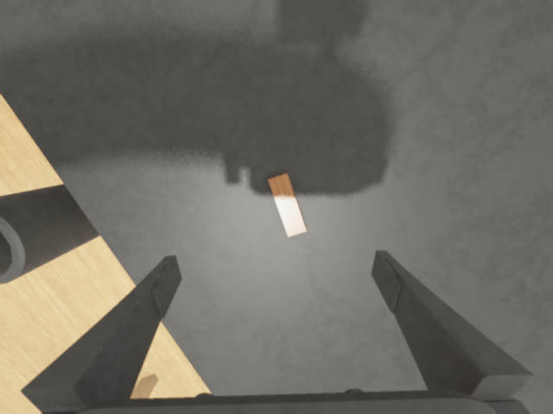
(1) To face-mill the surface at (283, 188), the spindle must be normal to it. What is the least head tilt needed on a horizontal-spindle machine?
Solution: About 90 deg
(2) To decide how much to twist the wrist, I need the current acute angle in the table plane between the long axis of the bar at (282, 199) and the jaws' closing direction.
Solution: About 72 deg
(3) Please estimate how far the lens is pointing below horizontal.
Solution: About 74 deg
